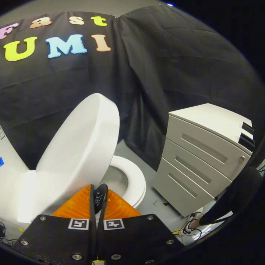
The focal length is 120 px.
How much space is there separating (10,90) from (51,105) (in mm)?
393

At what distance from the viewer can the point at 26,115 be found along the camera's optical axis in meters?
0.638

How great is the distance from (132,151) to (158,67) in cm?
88.4

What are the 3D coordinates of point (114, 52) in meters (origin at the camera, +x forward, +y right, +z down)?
(0.999, -0.108, -0.975)

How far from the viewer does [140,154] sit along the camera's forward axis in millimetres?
1079

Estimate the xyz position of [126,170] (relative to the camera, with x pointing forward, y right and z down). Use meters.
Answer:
(0.383, -0.015, 0.145)

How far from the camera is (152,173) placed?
0.799 m

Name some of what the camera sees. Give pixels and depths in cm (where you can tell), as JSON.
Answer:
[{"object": "grey drawer cabinet", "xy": [202, 162]}, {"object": "seat", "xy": [137, 182], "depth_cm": 34.0}]

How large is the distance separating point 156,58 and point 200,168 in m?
1.023

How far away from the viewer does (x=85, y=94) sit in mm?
924

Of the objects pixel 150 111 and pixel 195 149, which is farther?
pixel 150 111

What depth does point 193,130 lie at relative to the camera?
1.229ft

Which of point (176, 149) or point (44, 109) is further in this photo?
point (44, 109)

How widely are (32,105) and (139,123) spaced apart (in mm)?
980

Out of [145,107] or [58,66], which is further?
[145,107]

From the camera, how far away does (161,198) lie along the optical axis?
0.604 meters

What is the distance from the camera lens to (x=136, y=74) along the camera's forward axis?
1.031m

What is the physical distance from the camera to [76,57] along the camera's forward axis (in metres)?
0.783
